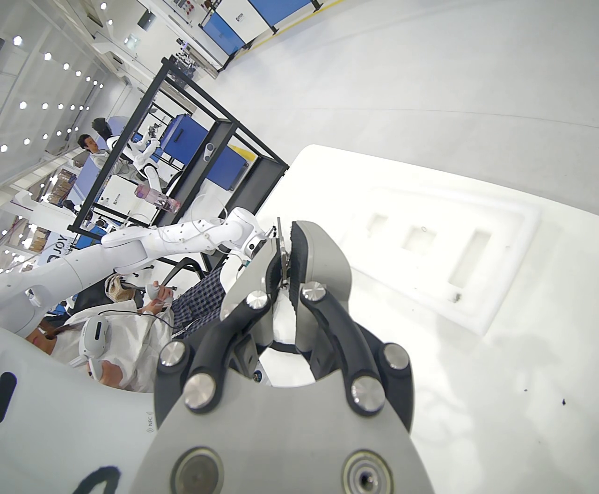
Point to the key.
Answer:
[279, 229]

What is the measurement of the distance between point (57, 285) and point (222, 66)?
624.0 cm

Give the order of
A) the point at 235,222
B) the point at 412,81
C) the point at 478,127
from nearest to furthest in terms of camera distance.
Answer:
the point at 235,222 → the point at 478,127 → the point at 412,81

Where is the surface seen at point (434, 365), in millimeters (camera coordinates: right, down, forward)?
(228, 207, 337)

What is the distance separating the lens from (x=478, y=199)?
36.6 centimetres

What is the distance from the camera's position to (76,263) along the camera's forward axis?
0.480 m

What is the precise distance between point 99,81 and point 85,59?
0.483 meters

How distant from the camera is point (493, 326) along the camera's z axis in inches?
12.14

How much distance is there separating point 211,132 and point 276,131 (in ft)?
4.071

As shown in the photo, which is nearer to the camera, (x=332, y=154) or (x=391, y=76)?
(x=332, y=154)

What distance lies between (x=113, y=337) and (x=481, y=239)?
112.7 cm

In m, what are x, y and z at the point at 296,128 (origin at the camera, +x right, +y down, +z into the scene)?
(0.044, -1.011, 2.087)

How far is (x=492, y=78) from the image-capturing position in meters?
1.027

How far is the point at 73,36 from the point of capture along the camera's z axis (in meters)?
3.933

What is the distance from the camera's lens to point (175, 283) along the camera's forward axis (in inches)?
99.48

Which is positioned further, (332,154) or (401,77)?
(401,77)

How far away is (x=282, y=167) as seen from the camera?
1.220m

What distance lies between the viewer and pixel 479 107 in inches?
40.43
